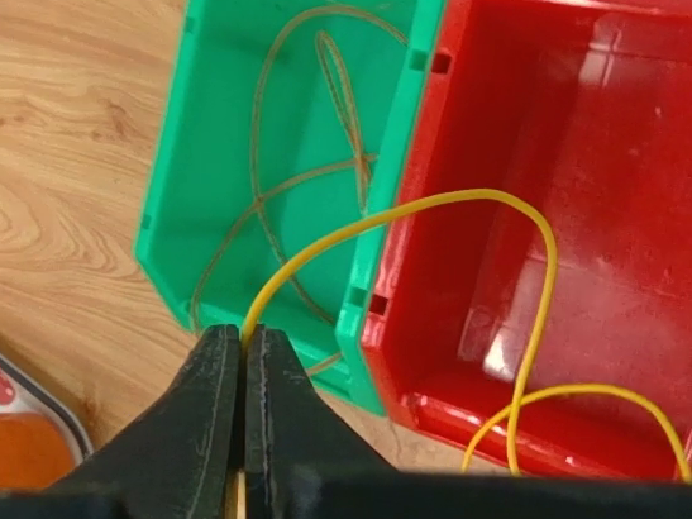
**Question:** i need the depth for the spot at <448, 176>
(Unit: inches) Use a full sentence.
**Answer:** The spot at <448, 176> is at a depth of 12.3 inches.

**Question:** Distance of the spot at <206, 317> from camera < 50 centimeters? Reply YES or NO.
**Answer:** YES

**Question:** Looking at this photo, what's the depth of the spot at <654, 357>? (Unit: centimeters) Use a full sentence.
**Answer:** Measured from the camera, the spot at <654, 357> is 33.4 centimeters away.

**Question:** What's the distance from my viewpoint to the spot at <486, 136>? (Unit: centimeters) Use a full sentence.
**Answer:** The depth of the spot at <486, 136> is 33.0 centimeters.

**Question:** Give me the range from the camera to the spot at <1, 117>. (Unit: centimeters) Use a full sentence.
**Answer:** The distance between the lens and the spot at <1, 117> is 53.3 centimeters.

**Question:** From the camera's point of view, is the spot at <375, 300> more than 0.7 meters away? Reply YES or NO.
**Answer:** NO

